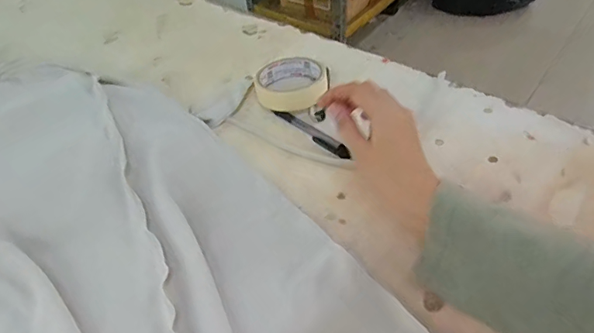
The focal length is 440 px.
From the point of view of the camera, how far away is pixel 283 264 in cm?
38.7

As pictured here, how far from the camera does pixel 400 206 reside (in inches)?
14.84

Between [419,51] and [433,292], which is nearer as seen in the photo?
[433,292]

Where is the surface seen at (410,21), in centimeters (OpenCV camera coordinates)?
(51.9, -66.5, 200.7)

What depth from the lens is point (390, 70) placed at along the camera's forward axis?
0.56 meters

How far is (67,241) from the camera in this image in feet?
1.37

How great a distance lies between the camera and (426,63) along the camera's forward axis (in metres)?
2.21

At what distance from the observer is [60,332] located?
365 millimetres

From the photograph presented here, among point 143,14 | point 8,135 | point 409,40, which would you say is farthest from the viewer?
point 409,40

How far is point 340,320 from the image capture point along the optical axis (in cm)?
35.3

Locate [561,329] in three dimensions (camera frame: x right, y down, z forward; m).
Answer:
(0.192, 0.119, 0.319)

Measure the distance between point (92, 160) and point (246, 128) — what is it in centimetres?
16.9

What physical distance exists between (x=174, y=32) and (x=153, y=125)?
0.24m

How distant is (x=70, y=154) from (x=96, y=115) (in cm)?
5.5

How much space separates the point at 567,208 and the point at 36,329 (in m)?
0.48

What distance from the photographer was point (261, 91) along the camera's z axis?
1.714 feet

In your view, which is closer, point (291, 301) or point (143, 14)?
point (291, 301)

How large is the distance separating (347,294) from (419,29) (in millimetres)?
1906

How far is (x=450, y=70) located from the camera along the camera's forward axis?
2.26 meters

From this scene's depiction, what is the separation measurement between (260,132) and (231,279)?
188mm

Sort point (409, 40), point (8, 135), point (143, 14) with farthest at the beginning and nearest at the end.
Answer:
point (409, 40), point (143, 14), point (8, 135)

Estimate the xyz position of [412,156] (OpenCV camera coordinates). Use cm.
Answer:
(9.8, -0.9, 37.3)

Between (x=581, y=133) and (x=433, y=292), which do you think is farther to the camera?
(x=581, y=133)
